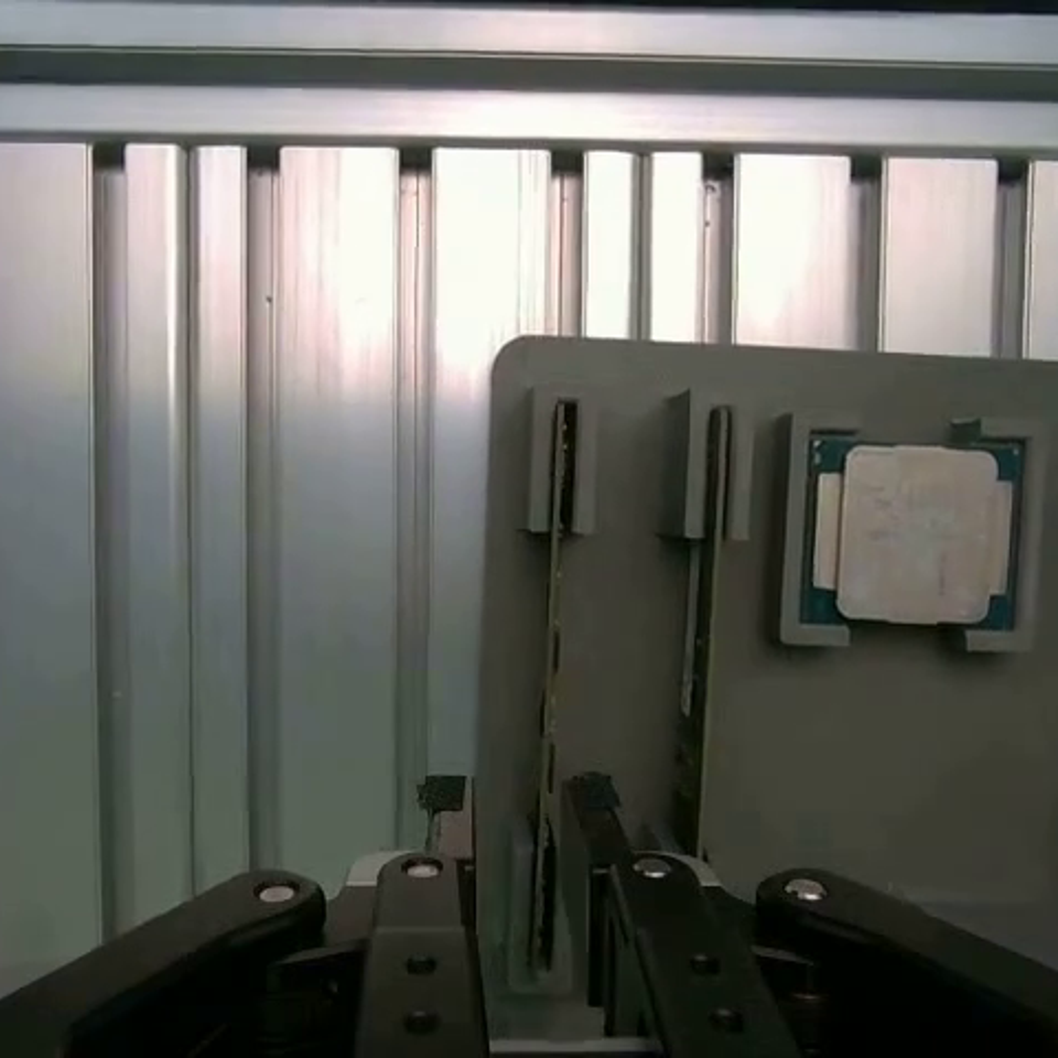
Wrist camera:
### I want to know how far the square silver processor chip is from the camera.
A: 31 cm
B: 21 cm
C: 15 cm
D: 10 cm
B: 21 cm

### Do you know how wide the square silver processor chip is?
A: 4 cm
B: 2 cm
A: 4 cm

